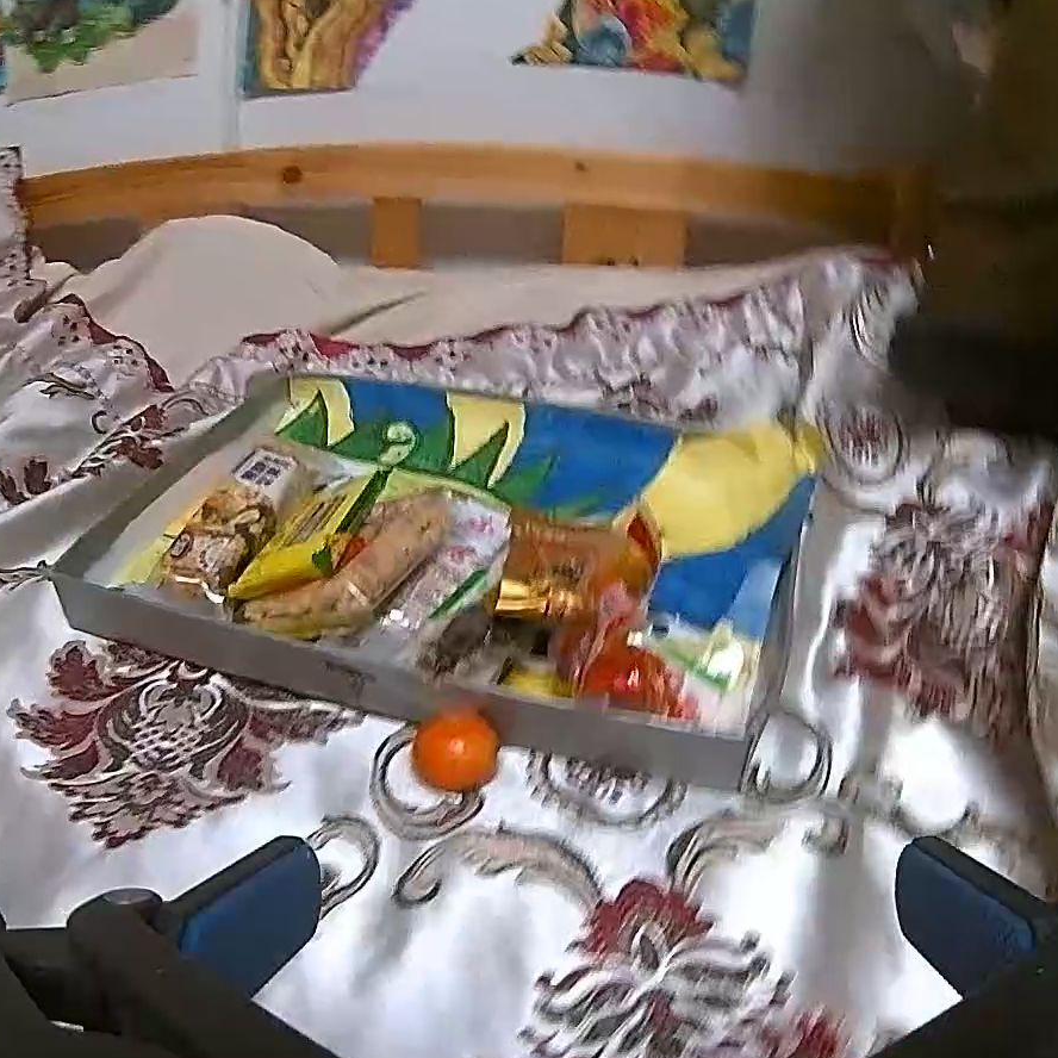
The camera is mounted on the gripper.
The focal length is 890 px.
[request] Vertically in the image, from the yellow packet @ x=310, y=542 to the small orange fruit @ x=455, y=746: up or down?
[reply] down
[request] Is the small orange fruit @ x=455, y=746 narrow enough to fit between the fingers when they open to 0.7 inches? Return a boolean.
[reply] false
[request] Picture the camera frozen in place: which way must the yellow packet @ x=310, y=542 move to reach the horizontal centre of the image?
[reply] right
[request] With the wrist camera held in place, toward which side should the shallow grey box @ x=316, y=671 be moved to centre it horizontally in the image?
[reply] right
